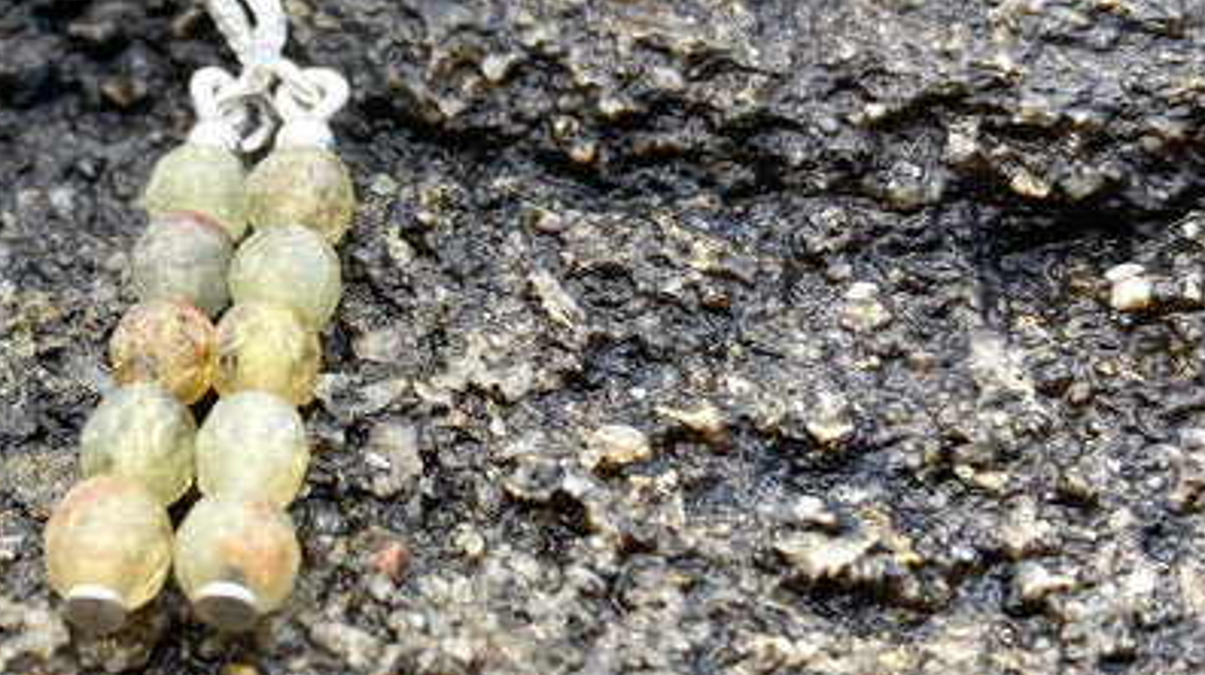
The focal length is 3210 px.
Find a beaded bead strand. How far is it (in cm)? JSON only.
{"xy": [199, 342], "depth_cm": 11.1}
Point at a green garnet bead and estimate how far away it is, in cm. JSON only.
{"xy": [108, 551], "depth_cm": 10.3}
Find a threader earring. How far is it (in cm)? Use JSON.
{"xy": [184, 256], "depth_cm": 11.4}
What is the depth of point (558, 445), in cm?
10.8
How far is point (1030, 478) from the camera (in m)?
0.106
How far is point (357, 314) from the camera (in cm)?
11.4
